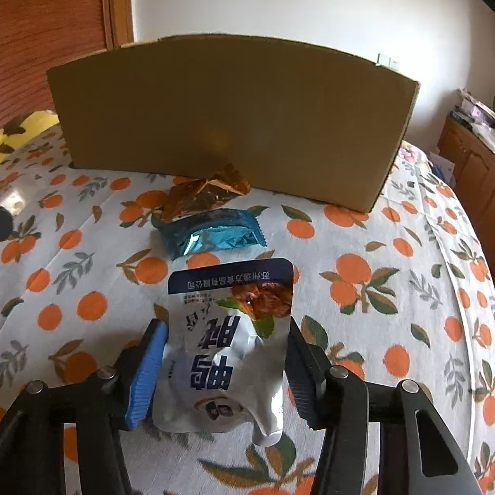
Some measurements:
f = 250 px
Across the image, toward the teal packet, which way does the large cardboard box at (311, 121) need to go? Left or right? left
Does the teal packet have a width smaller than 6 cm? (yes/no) yes
